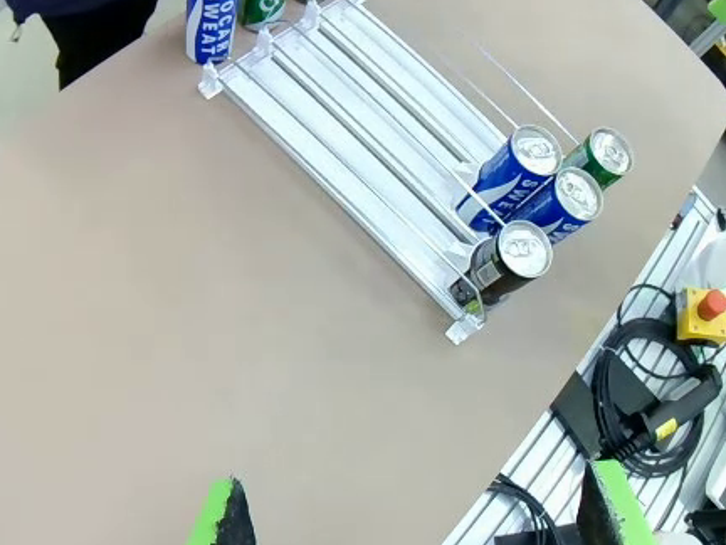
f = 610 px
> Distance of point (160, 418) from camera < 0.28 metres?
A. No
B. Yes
A
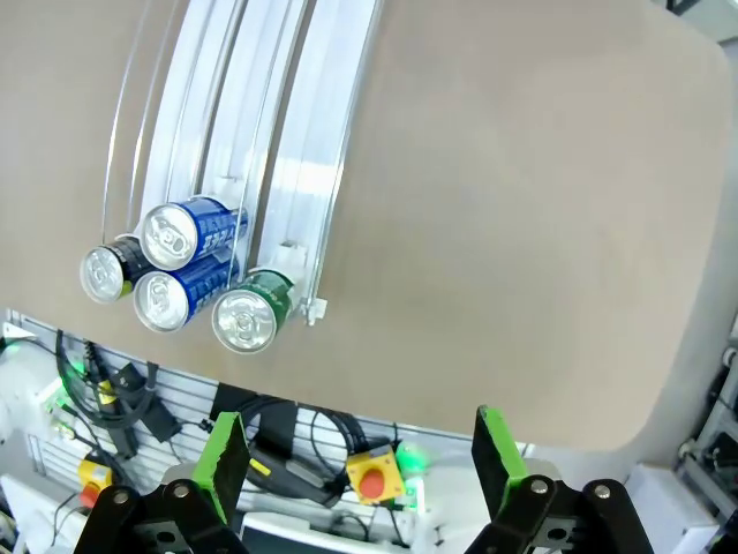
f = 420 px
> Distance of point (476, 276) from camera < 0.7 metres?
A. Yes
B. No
A
